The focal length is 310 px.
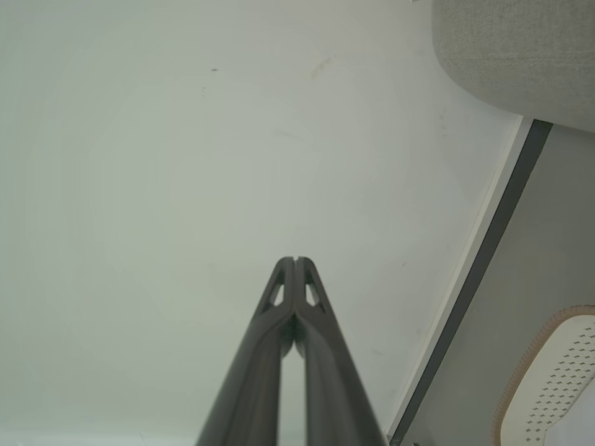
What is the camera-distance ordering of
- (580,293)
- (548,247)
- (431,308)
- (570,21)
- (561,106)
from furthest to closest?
(431,308) > (548,247) > (580,293) > (561,106) > (570,21)

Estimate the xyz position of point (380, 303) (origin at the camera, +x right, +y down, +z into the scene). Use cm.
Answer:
(19.2, 18.7, 68.7)

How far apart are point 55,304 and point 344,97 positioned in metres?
0.737

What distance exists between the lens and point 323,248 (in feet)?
2.037

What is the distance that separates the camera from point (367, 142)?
1.771 ft

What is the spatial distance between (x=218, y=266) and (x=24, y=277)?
408mm

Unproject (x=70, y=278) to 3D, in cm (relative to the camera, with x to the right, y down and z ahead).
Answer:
(-48.1, 11.7, 61.8)

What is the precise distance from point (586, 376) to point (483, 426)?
35.4 cm

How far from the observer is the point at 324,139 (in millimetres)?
536

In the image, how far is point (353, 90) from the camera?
0.506 m

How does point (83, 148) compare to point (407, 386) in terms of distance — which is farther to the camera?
point (407, 386)

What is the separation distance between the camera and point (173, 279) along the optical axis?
636 millimetres

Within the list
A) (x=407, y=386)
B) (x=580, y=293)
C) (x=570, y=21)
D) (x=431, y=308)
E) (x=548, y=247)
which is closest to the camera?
(x=570, y=21)

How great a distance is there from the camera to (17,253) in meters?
0.584

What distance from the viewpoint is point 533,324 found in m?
0.538

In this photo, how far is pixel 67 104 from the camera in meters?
0.491

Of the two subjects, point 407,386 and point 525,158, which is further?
point 407,386

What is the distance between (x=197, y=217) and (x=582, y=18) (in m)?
0.557

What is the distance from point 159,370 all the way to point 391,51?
860 mm

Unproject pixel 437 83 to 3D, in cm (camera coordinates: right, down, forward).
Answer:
(23.0, -22.9, 50.7)

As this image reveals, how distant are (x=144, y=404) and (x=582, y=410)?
95.9 cm

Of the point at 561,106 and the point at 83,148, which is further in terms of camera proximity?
the point at 83,148

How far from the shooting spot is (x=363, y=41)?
0.480 metres
